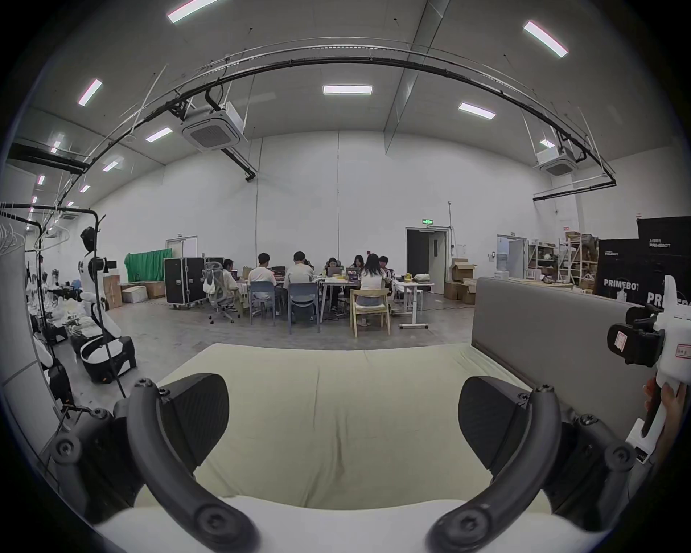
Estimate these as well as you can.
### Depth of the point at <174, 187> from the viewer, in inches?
225.9

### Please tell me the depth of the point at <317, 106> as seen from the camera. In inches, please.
178.5

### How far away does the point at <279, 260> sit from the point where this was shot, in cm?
610.8

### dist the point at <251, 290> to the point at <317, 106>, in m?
5.274

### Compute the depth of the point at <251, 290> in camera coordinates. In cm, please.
343.5

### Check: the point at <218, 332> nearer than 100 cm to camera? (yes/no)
No.

